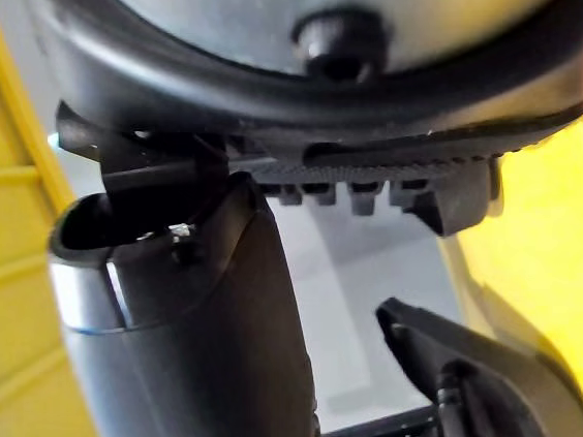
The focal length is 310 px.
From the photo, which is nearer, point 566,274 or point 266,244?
point 266,244

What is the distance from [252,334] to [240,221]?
0.03 m

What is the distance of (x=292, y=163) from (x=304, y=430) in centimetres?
7.1

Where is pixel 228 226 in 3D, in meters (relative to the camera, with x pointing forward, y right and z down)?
(0.066, -0.013, 0.002)

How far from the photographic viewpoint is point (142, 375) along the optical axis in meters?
0.06

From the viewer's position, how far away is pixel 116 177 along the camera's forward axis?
0.221ft

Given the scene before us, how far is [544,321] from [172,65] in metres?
0.24

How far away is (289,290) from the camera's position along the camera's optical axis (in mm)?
84

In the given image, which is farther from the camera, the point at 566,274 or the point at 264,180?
the point at 566,274

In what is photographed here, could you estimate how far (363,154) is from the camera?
0.07 meters

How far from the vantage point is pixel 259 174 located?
0.09 meters

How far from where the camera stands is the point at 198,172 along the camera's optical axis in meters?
0.07

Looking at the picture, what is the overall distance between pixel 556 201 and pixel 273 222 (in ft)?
0.53

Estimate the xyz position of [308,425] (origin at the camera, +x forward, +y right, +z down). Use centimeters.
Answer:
(8.5, 0.5, 5.7)

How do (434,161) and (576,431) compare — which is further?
(576,431)

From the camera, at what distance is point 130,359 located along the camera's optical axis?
57mm

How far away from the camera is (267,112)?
5.6cm

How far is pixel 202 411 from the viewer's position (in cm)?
6.0

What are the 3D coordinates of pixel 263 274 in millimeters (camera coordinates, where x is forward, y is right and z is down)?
(73, -6, 13)

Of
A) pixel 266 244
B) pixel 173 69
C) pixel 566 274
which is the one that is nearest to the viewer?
pixel 173 69

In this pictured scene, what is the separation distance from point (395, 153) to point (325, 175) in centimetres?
1.9

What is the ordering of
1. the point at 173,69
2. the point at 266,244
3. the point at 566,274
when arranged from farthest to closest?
the point at 566,274 → the point at 266,244 → the point at 173,69

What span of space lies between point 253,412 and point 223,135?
60 millimetres
